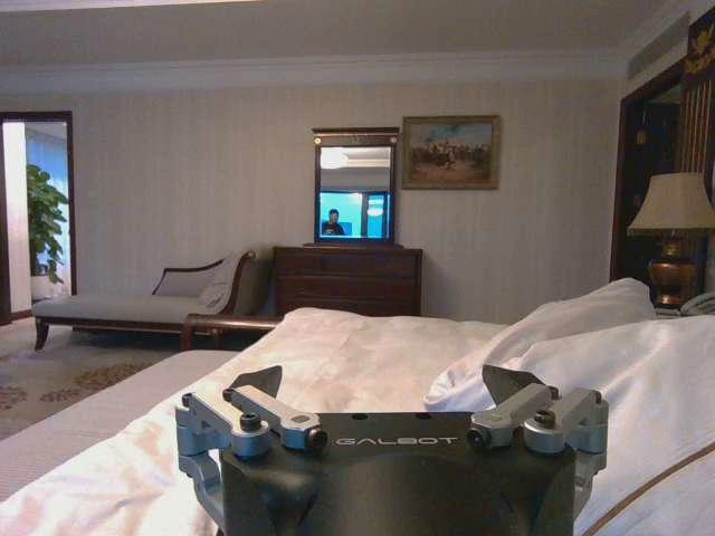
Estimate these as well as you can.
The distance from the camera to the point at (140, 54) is 3.6 metres.
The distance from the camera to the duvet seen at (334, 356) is 1.2 metres.
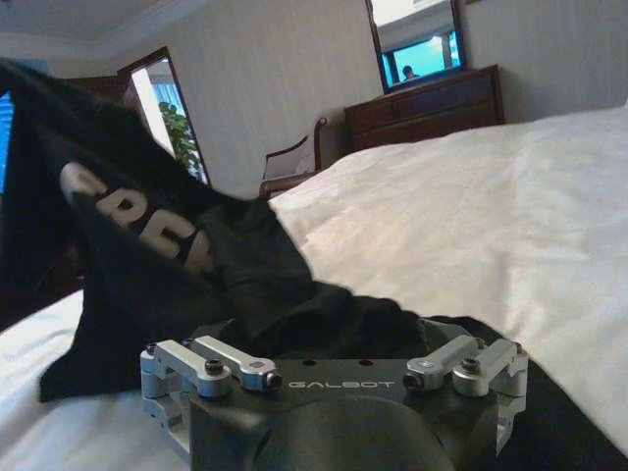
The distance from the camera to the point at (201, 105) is 4.2 metres.
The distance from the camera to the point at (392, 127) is 2.9 metres.
